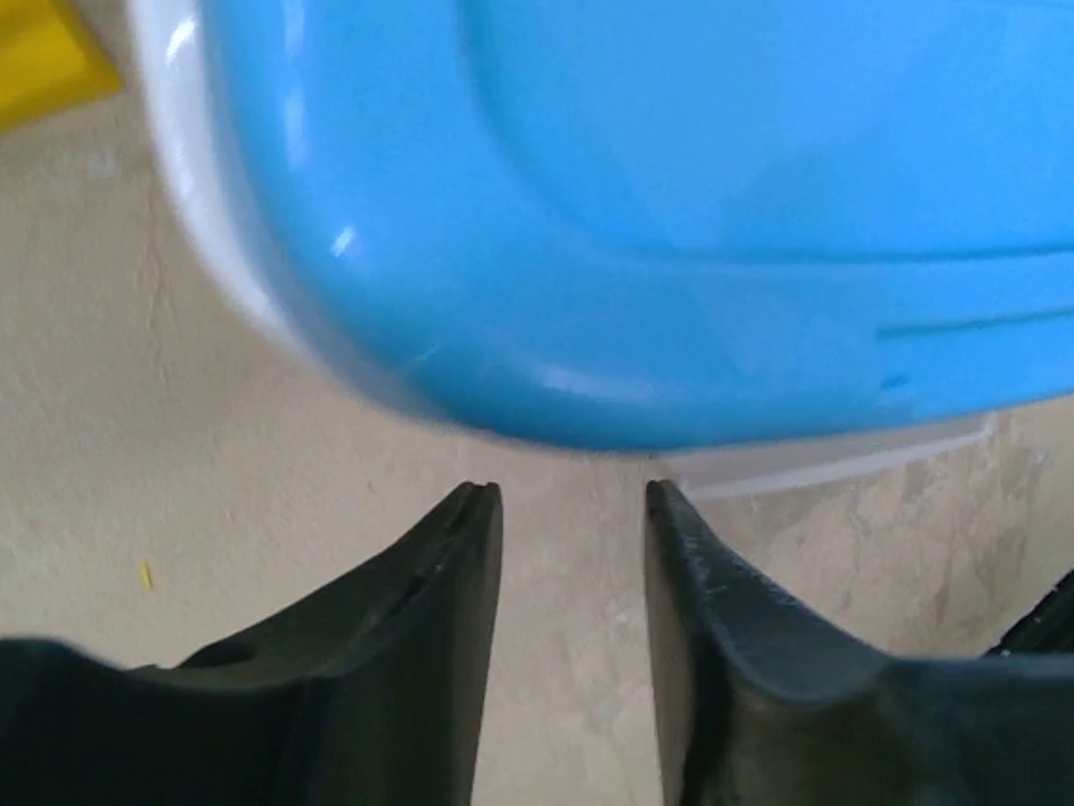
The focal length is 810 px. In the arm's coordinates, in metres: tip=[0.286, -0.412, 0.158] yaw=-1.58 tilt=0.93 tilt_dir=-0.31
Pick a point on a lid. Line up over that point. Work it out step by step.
Lid: at (720, 174)
Spot straight below the gripper: (437, 441)
Error right in the picture ≈ 0.007 m
Error up in the picture ≈ 0.049 m
Picture right, in the arm's axes = (cos(yaw), sin(yaw)) = (cos(-1.58), sin(-1.58)) = (-0.009, -1.000)
Picture up, in the arm's axes = (-sin(yaw), cos(yaw)) = (1.000, -0.009)
Move = error right × picture right + error up × picture up = 0.007 × (-0.009, -1.000) + 0.049 × (1.000, -0.009) = (0.049, -0.007) m
Goal = tip + move = (0.286, -0.412) + (0.049, -0.007) = (0.335, -0.419) m
Distance to move = √(0.049² + (-0.007)²) = 0.049 m
Lined up to begin with (within 0.02 m)? 0.049 ≥ 0.02, so no
